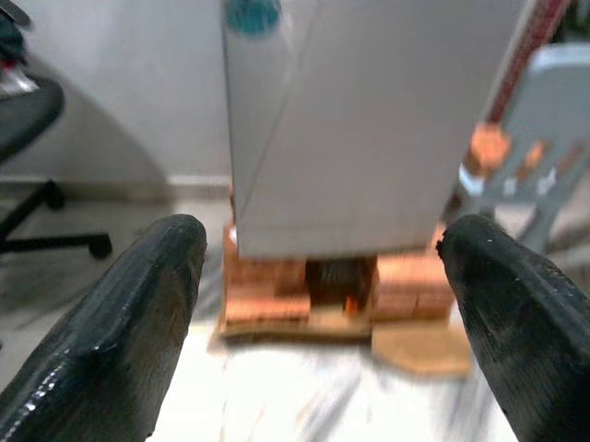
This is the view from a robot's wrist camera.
[INFO] the spot at (365, 300) observed depth (cm): 90
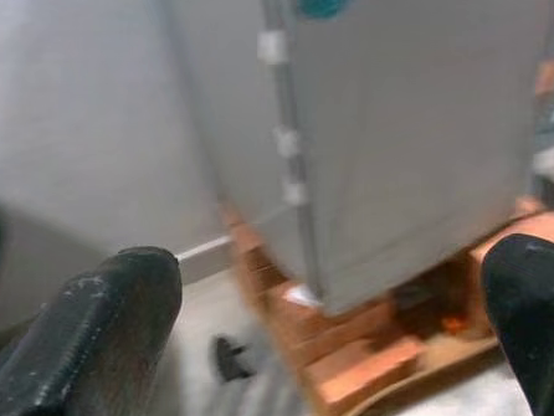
[INFO] the spot at (246, 334) observed depth (cm): 104
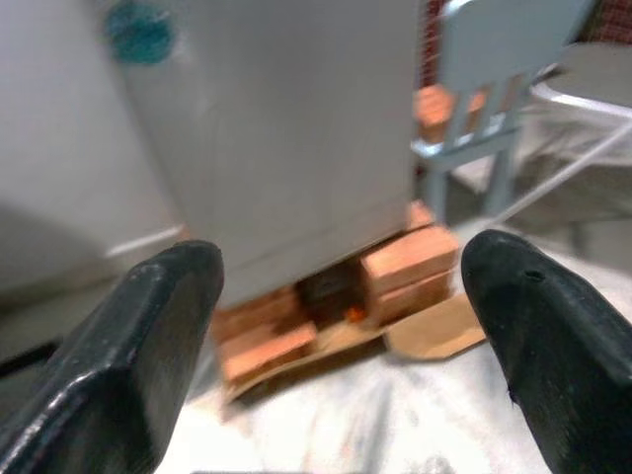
[INFO] the spot at (595, 112) observed depth (cm): 81
